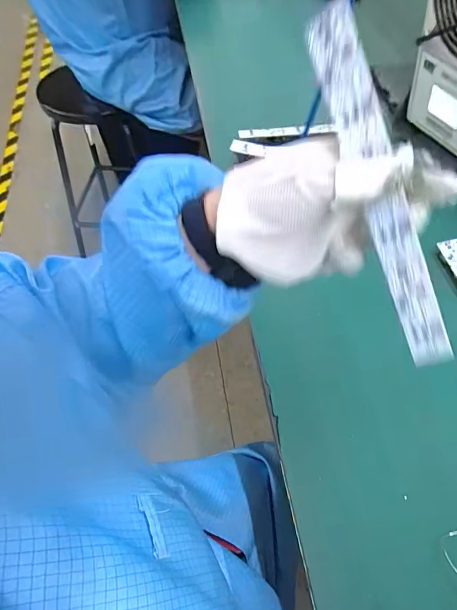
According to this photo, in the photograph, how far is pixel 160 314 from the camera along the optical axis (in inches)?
11.88

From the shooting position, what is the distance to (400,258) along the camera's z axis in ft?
0.77

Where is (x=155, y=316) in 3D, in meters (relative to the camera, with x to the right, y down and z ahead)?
(-0.051, 0.013, 0.302)

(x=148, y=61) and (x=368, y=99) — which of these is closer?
(x=368, y=99)

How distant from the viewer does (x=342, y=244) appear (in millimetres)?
246

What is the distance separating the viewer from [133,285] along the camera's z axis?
0.977 ft

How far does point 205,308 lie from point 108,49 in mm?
1127

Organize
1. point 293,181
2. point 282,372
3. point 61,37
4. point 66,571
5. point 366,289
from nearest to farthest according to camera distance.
point 66,571 < point 293,181 < point 366,289 < point 282,372 < point 61,37

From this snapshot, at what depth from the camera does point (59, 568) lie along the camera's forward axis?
165 millimetres

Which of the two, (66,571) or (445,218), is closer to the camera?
(66,571)

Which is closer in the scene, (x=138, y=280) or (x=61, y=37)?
(x=138, y=280)

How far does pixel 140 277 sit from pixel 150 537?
17.3 cm

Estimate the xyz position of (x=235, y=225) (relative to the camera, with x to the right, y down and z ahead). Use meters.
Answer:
(0.007, -0.042, 0.241)

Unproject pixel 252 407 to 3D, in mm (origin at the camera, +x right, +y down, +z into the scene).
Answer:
(77, 319, 1142)

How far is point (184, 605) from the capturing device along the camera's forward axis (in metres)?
0.19

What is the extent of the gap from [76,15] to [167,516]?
1.25 m

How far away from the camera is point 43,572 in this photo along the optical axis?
0.528 feet

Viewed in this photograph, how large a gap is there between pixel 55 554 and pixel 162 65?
1.26 m

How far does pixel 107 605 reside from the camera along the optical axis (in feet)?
0.55

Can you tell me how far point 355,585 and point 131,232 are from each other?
33.8 centimetres

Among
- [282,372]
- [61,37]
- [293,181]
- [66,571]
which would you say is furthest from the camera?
[61,37]

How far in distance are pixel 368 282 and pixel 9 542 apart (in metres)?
0.40

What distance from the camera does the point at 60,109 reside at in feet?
4.38
